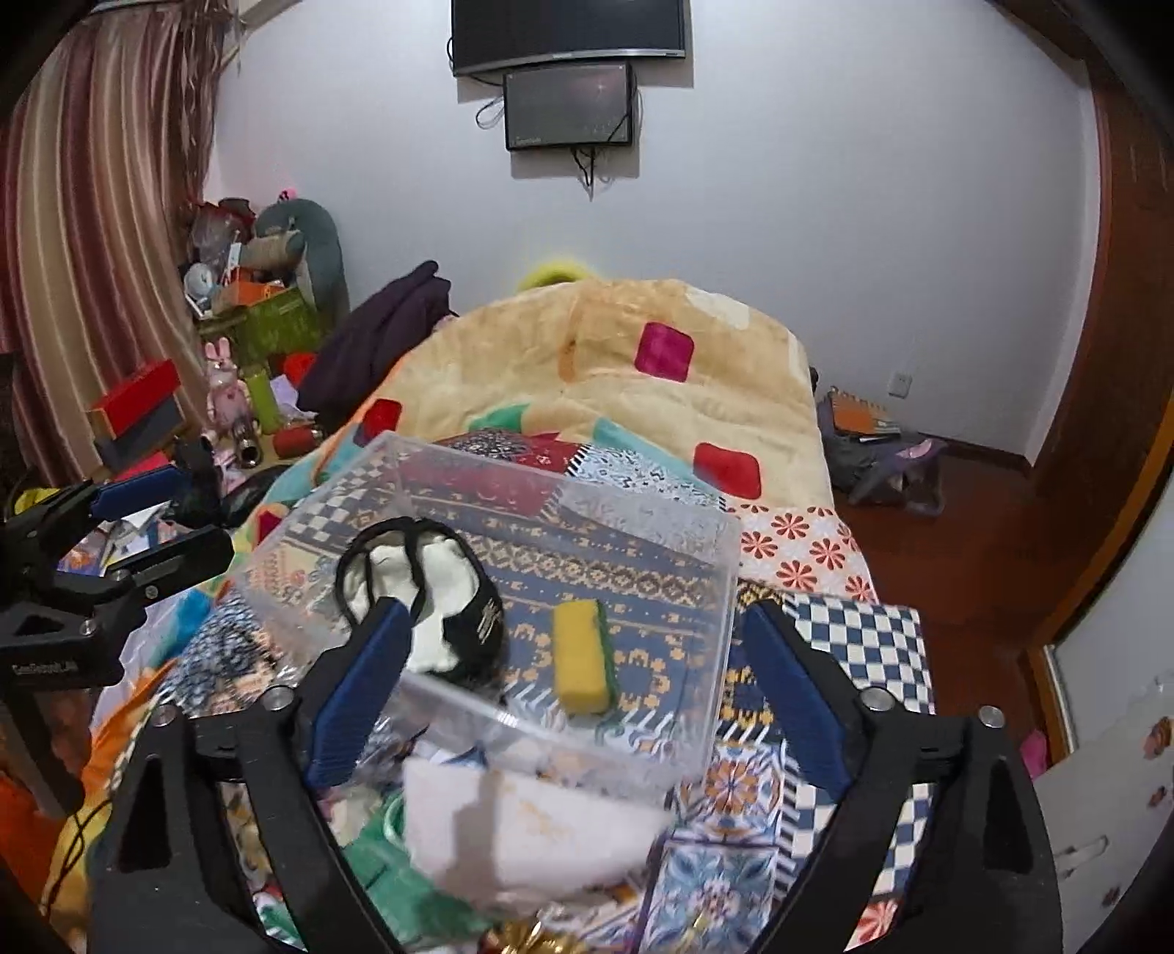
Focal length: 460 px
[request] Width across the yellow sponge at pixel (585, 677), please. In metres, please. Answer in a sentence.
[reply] The yellow sponge at pixel (585, 677) has a width of 0.030 m.
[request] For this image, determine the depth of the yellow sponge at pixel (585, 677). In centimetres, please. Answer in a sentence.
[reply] In this image, the depth of the yellow sponge at pixel (585, 677) is roughly 21.3 cm.
